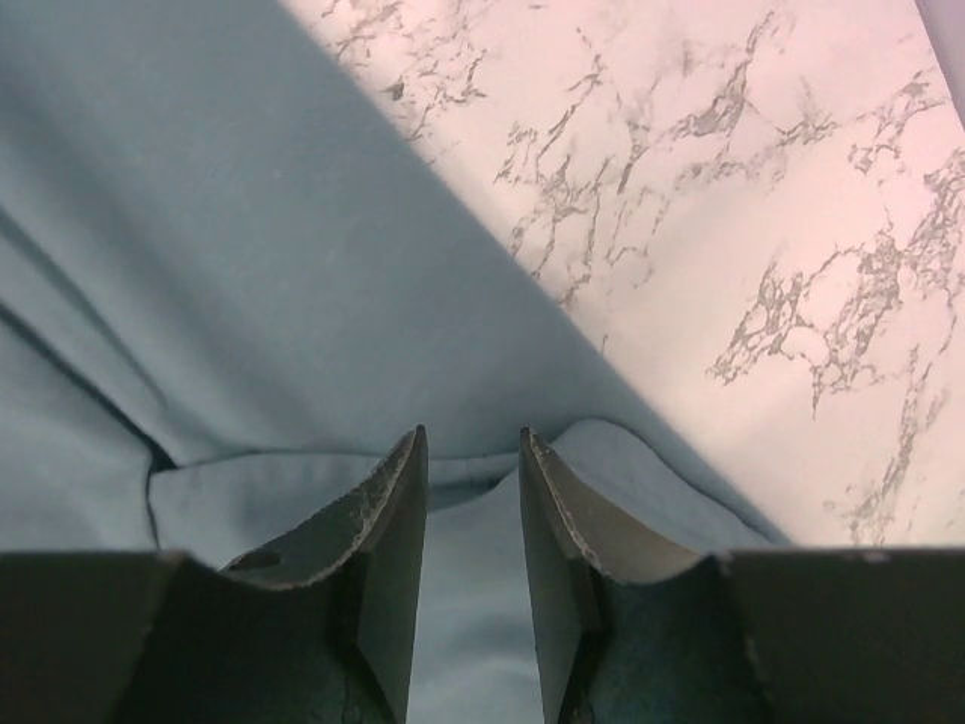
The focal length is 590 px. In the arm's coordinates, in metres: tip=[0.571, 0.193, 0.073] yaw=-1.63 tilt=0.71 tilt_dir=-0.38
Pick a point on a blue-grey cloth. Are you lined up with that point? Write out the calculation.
Blue-grey cloth: pixel (249, 293)
Going straight down, the gripper lands at: (430, 393)
Gap right in the image ≈ -0.055 m
Gap up in the image ≈ 0.036 m
Image right, in the arm's axes = (cos(yaw), sin(yaw)) = (cos(-1.63), sin(-1.63)) = (-0.059, -0.998)
Image up, in the arm's axes = (-sin(yaw), cos(yaw)) = (0.998, -0.059)
Move = gap right × image right + gap up × image up = -0.055 × (-0.059, -0.998) + 0.036 × (0.998, -0.059) = (0.039, 0.053) m
Goal = tip + move = (0.571, 0.193) + (0.039, 0.053) = (0.610, 0.246) m
Distance to move = √(0.039² + 0.053²) = 0.066 m
Lined up (within 0.02 m)? 0.066 ≥ 0.02, so no
